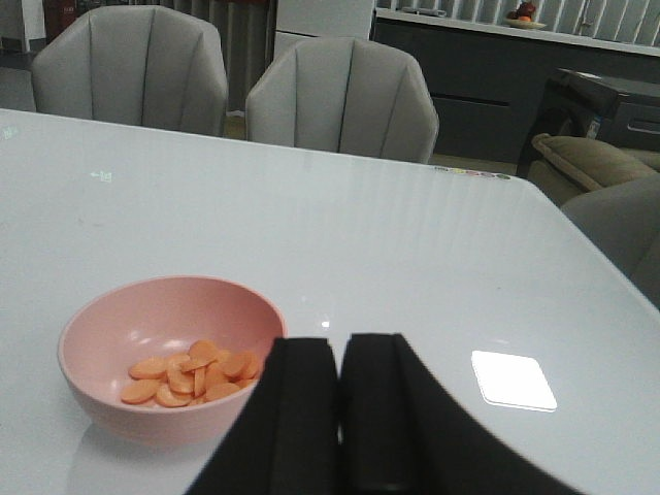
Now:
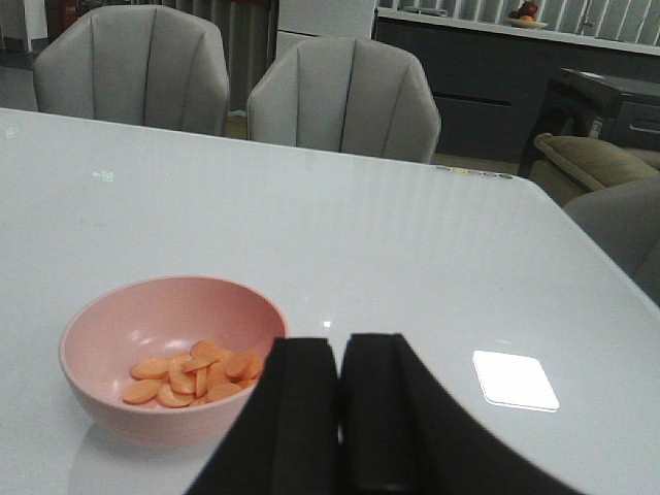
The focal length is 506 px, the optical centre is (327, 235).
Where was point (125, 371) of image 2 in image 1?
[123, 371]
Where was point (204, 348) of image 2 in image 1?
[203, 347]
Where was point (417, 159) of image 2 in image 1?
[415, 159]
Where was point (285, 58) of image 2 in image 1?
[283, 58]
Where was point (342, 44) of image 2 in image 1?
[341, 45]
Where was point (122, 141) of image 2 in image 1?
[120, 142]
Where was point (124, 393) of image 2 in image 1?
[122, 393]
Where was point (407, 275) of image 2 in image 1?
[405, 275]
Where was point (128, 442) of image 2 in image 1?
[126, 442]
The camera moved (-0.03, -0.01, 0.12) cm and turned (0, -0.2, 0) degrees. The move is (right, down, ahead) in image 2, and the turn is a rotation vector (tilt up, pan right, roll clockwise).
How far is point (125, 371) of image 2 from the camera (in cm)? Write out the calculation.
In image 1: (123, 371)
Lens distortion: small
With the camera's turn undone = (123, 371) rotated by (0, 0.2, 0) degrees = (125, 371)
Disparity in x = 125 − 125 = 0 px, too small to triangulate
Estimated depth ≈ 34.6 cm
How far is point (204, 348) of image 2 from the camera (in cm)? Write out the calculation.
In image 1: (203, 347)
Lens distortion: small
With the camera's turn undone = (203, 347) rotated by (0, 0.2, 0) degrees = (205, 347)
Disparity in x = 205 − 204 = 1 px, too small to triangulate
Estimated depth ≈ 36.6 cm
